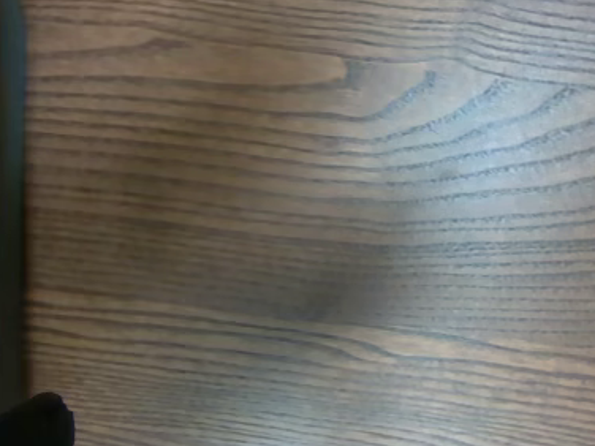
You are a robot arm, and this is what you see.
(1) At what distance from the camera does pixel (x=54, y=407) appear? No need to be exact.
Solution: around 9 cm
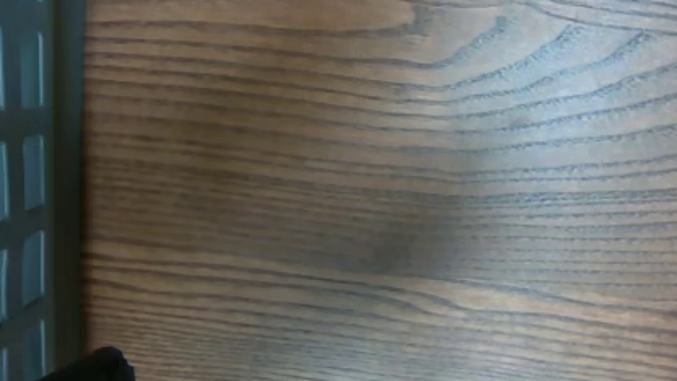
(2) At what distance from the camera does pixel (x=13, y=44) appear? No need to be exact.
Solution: around 19 cm
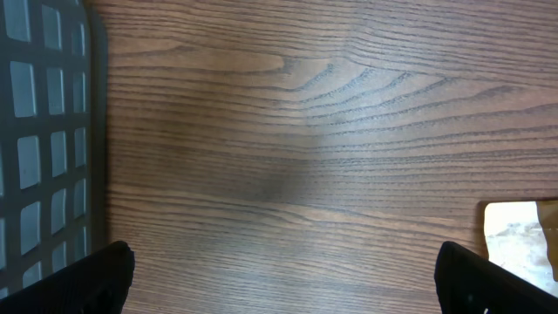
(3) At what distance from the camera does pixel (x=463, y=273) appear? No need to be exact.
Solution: around 7 cm
